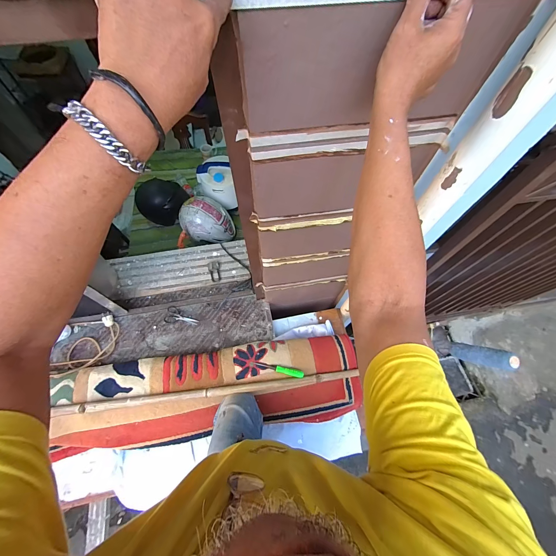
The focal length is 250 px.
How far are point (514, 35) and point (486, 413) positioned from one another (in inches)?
91.27

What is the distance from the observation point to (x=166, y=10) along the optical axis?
7.36 inches

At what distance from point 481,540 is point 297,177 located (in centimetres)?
49.4

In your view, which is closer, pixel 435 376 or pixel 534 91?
pixel 435 376

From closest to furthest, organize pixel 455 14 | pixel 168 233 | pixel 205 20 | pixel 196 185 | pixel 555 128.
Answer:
pixel 205 20
pixel 455 14
pixel 555 128
pixel 168 233
pixel 196 185

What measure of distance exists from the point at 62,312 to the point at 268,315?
34.88 inches

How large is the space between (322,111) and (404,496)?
18.02 inches

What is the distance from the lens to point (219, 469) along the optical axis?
0.336 m

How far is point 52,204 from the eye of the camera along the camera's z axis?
180mm

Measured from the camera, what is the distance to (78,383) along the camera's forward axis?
835 mm

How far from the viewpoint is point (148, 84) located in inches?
7.57

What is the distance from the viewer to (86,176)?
0.186 m

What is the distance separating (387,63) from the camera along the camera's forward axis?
10.94 inches

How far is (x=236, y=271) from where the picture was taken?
45.93 inches

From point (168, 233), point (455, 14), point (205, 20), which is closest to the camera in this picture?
point (205, 20)

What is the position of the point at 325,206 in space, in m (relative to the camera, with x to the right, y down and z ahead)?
(0.108, -0.162, 0.574)

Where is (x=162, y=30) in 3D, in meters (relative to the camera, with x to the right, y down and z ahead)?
(-0.087, -0.185, 0.189)

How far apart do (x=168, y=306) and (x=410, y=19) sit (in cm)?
109.6

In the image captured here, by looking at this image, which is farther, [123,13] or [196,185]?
[196,185]

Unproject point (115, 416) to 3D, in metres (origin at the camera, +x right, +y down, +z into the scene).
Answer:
(-0.523, 0.444, 0.811)

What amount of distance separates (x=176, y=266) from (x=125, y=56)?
3.490 feet

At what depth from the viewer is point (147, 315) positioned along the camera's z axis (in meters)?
1.062

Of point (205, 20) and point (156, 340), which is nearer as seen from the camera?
point (205, 20)
